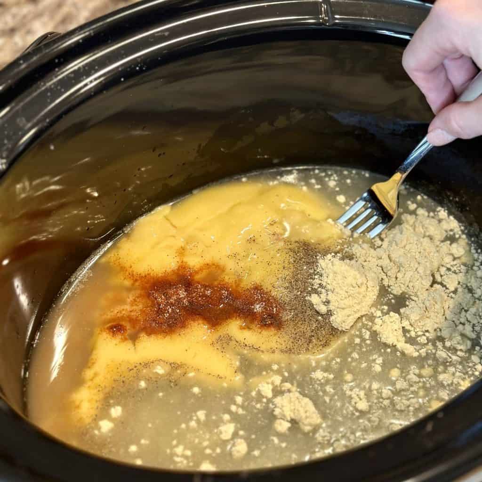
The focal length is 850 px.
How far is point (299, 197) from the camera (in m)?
0.555
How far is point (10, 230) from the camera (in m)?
0.460
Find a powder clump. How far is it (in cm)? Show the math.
Position in the image: (343, 290)
Edges: (328, 254), (355, 321)
Apparent size = √((355 − 328)² + (321 − 254)²) = 72 px
Actual size ≈ 4.2 cm
Distance from the camera = focal length × actual size / apparent size = 850 × 4.2 / 72 = 49.6 cm
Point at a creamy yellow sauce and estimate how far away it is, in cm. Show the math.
Position in the image: (195, 243)
Edges: (74, 405), (301, 187)
Apparent size = √((301 − 74)² + (405 − 187)²) = 315 px
Actual size ≈ 19.4 cm
Distance from the camera = focal length × actual size / apparent size = 850 × 19.4 / 315 = 52.3 cm
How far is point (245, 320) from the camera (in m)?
0.496
